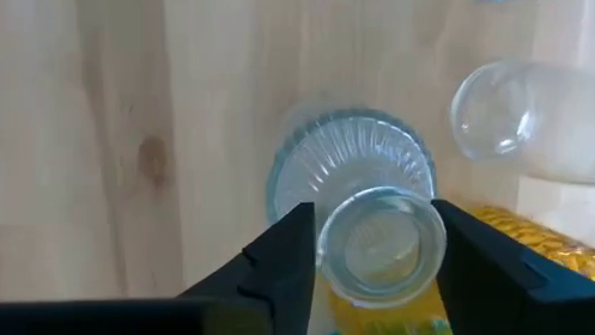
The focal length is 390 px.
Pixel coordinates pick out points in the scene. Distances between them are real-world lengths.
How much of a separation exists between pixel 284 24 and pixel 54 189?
17.7 cm

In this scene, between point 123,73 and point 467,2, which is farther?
point 123,73

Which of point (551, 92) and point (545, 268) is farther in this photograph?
point (551, 92)

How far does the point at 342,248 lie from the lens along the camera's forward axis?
9.8cm

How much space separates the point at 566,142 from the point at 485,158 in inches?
3.79

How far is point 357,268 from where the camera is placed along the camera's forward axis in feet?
0.324

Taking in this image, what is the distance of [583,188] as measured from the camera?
274 millimetres

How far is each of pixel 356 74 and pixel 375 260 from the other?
128 millimetres

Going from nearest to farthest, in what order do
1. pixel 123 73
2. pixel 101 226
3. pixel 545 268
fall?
pixel 545 268 < pixel 123 73 < pixel 101 226

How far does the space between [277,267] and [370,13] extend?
164mm

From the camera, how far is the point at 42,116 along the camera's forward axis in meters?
0.246

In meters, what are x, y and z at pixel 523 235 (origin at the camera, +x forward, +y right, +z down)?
(0.180, 0.109, 0.033)

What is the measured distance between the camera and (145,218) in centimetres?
26.4

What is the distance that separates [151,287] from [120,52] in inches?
6.04

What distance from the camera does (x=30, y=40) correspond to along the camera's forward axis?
236mm

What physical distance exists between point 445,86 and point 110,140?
0.664 ft

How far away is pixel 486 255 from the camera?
70 millimetres

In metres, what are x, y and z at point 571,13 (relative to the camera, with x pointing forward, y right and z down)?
(0.243, 0.187, -0.105)

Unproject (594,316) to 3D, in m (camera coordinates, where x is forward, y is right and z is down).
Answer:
(0.043, 0.035, 0.018)

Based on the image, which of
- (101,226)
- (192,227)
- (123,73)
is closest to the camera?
(192,227)

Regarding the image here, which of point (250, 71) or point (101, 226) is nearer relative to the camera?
point (250, 71)

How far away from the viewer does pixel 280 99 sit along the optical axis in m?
0.205

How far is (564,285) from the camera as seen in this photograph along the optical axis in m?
0.058
